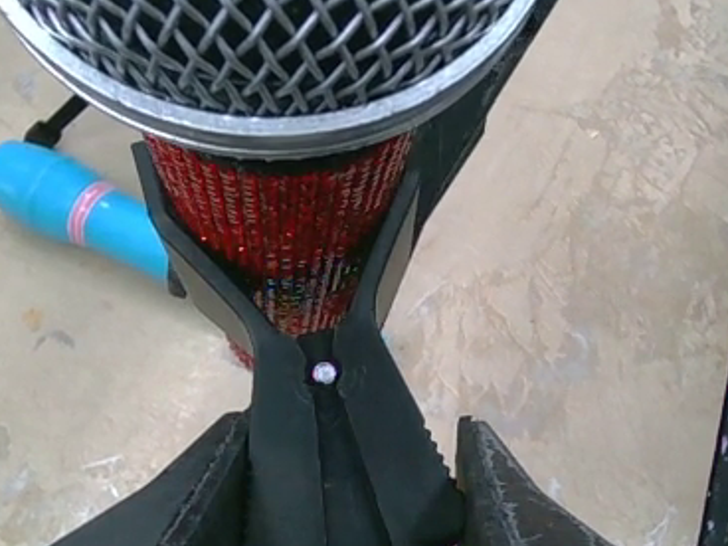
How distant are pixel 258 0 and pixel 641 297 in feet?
1.307

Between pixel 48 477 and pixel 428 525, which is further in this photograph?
pixel 48 477

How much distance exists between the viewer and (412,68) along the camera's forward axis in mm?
117

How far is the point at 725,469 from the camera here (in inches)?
15.85

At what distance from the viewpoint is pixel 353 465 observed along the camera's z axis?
0.127 m

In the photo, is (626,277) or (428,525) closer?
(428,525)

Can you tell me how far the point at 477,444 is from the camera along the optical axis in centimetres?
12.6

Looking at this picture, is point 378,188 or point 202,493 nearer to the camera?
point 202,493

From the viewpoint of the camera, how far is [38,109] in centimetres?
53.6

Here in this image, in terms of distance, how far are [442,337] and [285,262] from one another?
28.6cm

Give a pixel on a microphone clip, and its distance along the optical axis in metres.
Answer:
[353, 448], 0.128 metres

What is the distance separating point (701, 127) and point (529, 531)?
1.621ft

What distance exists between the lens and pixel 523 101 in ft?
1.775

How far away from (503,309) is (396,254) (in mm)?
279

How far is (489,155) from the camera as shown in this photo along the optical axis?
0.517 meters

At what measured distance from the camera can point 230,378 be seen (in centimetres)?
43.4

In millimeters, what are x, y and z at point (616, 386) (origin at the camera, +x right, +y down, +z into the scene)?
(130, 59, 431)

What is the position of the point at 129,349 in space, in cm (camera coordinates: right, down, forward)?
(-12.1, 4.0, 44.4)
